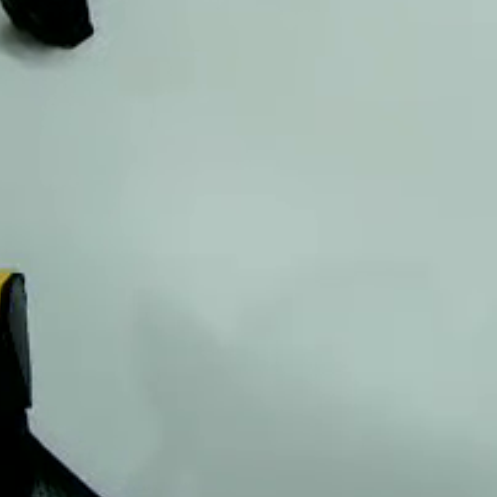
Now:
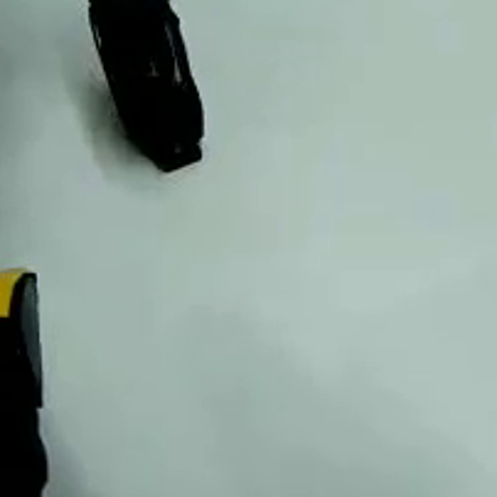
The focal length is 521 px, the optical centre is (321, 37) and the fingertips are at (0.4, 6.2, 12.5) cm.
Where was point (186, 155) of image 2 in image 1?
[82, 31]
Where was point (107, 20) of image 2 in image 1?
out of view
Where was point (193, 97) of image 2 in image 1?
out of view
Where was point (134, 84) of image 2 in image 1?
out of view
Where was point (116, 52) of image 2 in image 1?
out of view
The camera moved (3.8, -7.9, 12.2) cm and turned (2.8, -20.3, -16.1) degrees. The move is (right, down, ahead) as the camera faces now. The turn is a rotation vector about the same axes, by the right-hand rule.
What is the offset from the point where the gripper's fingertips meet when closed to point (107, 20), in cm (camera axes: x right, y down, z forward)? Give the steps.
In image 1: out of view, so can't triangulate
Estimated depth ≈ 25.7 cm
Right of the camera ≈ -11.3 cm
Down from the camera ≈ -0.8 cm
Offset = (right, down, depth) − fingertips = (-11.3, -0.8, 25.7) − (0.4, 6.2, 12.5) = (-11.7, -7.0, 13.2) cm
Between the fingers? no
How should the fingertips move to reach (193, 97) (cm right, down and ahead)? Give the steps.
In image 1: out of view, so can't triangulate
Estimated depth ≈ 27.8 cm
Right of the camera ≈ -7.0 cm
Down from the camera ≈ 3.3 cm
Offset = (right, down, depth) − fingertips = (-7.0, 3.3, 27.8) − (0.4, 6.2, 12.5) = (-7.4, -2.9, 15.3) cm
Between the fingers? no
